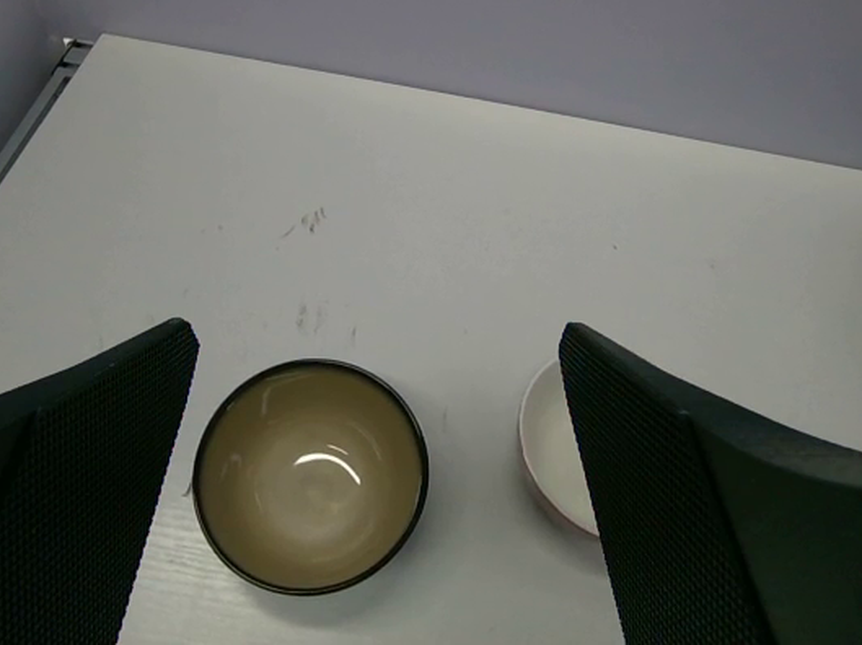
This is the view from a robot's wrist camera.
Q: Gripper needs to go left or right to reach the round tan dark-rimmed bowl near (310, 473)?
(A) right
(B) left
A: B
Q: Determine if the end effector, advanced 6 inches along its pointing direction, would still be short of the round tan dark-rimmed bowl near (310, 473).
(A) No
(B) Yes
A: A
